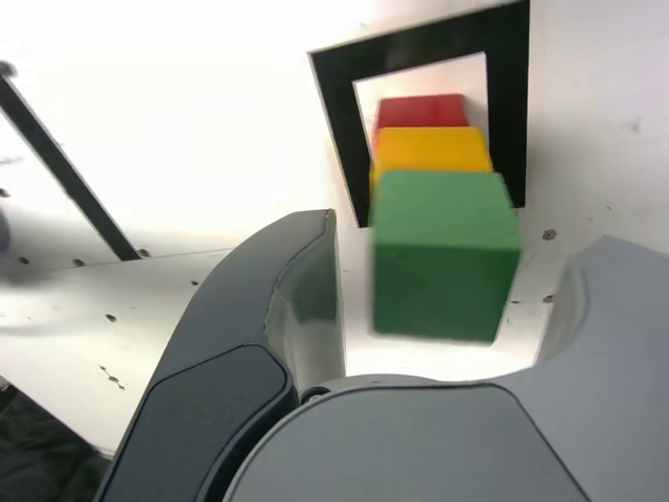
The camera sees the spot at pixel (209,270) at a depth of 30.5cm.
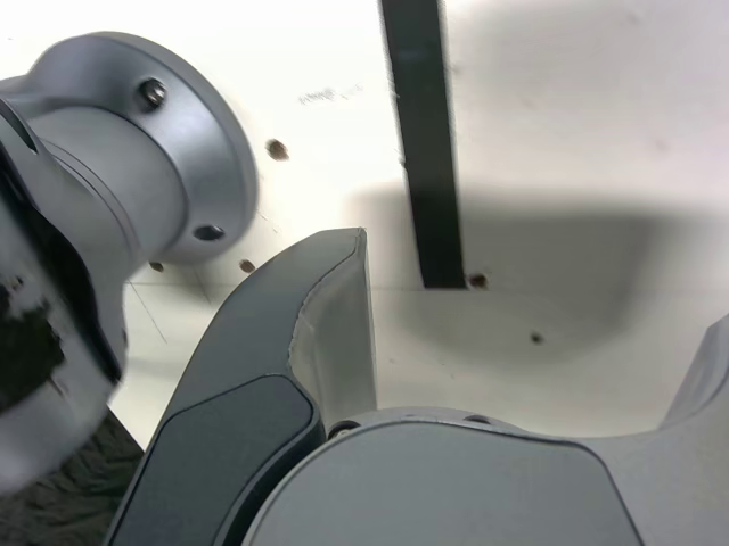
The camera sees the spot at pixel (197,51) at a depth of 16.8cm.
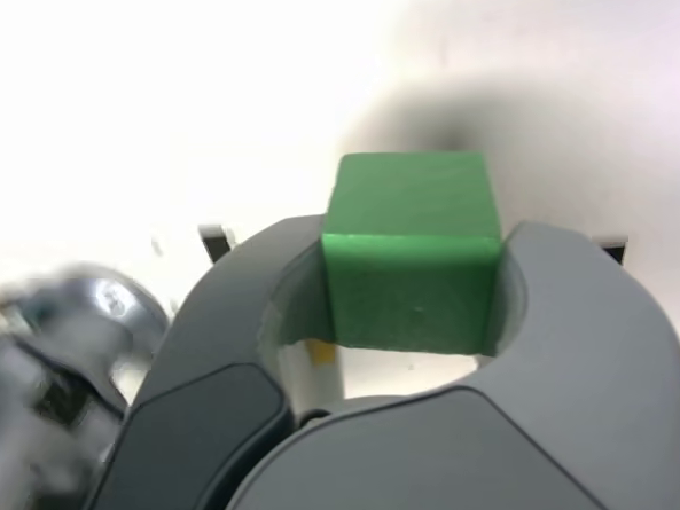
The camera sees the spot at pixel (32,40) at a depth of 26.0cm.
